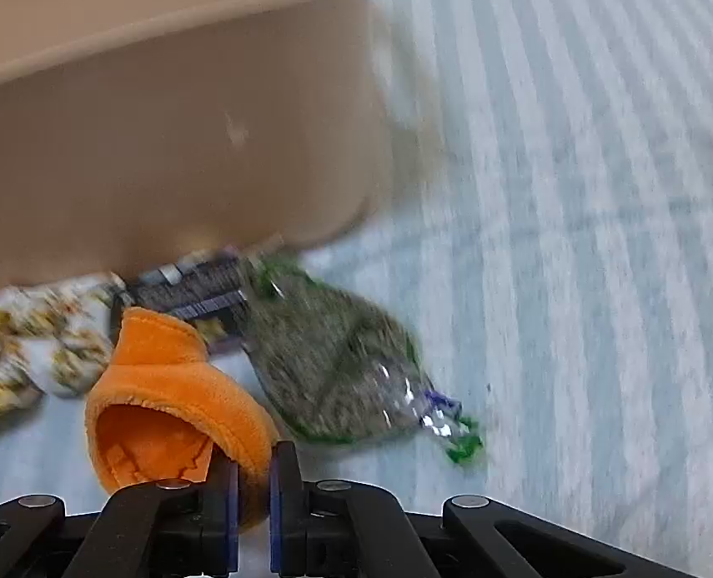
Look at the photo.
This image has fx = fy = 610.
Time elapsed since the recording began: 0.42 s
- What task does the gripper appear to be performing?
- The gripper appears to be picking up or moving a soft orange fabric item near a container.
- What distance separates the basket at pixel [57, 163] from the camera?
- 17.6 centimeters
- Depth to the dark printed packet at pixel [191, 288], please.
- 20.6 centimeters
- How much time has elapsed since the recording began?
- 0.42 s
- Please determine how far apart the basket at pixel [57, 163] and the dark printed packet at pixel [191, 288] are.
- 6.2 centimeters
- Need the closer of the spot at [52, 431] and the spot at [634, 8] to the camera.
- the spot at [52, 431]
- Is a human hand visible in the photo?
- No, no human hand is visible in the photo.
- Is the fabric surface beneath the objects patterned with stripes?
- Yes, the fabric surface has a striped pattern.
